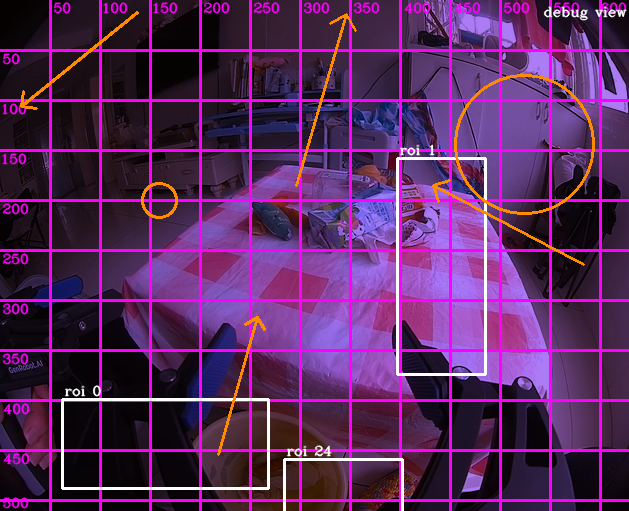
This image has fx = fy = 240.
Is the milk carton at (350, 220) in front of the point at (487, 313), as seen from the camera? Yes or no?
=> no
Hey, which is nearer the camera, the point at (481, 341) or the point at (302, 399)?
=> The nearer one is the point at (481, 341).
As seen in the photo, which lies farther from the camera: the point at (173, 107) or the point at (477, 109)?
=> the point at (173, 107)
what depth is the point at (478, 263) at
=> Roughly 268 millimetres from the viewpoint.
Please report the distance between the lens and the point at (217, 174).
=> It's roughly 1432 millimetres from the lens.
